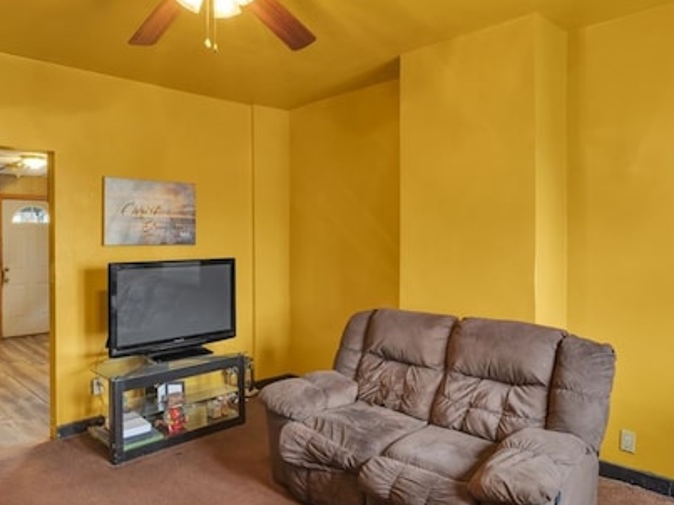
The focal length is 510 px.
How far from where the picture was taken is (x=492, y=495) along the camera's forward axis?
1939mm

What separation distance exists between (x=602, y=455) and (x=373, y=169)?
8.22 feet

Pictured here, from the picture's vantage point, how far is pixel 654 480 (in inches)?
117

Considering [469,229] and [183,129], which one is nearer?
[469,229]

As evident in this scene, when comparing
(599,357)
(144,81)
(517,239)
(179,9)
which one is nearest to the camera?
(179,9)

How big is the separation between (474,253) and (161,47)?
2375mm

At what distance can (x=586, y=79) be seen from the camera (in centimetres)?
315

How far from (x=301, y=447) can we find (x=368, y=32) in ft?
7.84

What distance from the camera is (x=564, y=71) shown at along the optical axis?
10.5ft

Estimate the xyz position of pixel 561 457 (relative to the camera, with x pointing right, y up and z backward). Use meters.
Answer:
(0.89, -0.82, -2.14)

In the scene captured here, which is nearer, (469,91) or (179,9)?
(179,9)

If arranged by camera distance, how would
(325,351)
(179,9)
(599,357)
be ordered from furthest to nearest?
(325,351) > (599,357) > (179,9)

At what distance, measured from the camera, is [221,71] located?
3673 mm

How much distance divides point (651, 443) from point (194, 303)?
302 cm

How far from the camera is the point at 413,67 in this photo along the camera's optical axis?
344 centimetres

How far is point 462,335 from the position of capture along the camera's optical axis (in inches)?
112

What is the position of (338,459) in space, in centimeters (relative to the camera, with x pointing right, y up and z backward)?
(0, -97, -245)

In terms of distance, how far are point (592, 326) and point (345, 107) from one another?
2.56 metres

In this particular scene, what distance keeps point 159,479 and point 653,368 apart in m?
2.89

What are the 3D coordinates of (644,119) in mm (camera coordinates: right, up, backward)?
(1704, 744, -2945)

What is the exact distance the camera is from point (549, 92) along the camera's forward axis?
3.05 meters

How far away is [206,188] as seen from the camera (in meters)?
4.35
